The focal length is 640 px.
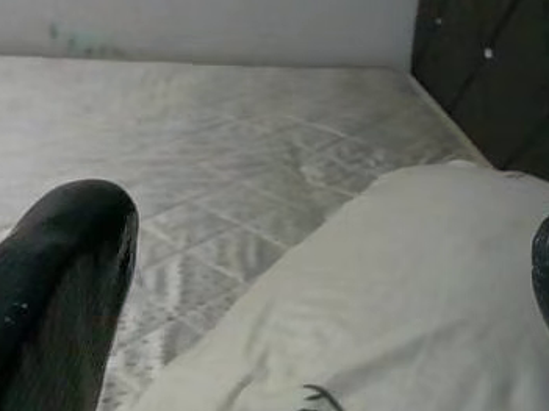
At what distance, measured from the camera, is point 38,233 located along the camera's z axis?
0.082 meters

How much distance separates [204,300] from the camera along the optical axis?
2.345 ft

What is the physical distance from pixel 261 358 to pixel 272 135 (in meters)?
0.729

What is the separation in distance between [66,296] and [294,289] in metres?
0.444

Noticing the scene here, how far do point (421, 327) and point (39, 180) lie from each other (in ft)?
2.210

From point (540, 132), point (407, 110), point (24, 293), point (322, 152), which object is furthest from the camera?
point (407, 110)

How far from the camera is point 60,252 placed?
0.256 ft

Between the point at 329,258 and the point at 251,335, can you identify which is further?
the point at 329,258

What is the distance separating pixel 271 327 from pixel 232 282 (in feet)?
0.918

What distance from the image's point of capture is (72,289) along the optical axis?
0.255 ft

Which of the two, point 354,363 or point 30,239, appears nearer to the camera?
point 30,239

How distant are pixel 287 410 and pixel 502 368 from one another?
0.147 metres

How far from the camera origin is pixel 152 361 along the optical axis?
0.627m

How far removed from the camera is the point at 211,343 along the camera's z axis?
491 mm

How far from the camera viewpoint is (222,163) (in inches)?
40.49

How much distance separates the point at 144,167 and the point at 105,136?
0.139 m

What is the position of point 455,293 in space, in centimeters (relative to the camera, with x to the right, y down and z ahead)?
(13.8, 6.6, 47.8)

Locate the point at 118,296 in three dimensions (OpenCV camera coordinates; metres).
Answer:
(-0.024, 0.014, 0.100)

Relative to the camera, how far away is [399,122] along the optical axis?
3.983ft

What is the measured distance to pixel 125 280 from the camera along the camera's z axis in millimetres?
105

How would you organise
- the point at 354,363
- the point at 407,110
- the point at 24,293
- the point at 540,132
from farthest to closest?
the point at 407,110
the point at 540,132
the point at 354,363
the point at 24,293

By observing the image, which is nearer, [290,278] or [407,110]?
[290,278]

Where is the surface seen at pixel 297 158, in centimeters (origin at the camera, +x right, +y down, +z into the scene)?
(3.9, -7.9, 105.8)
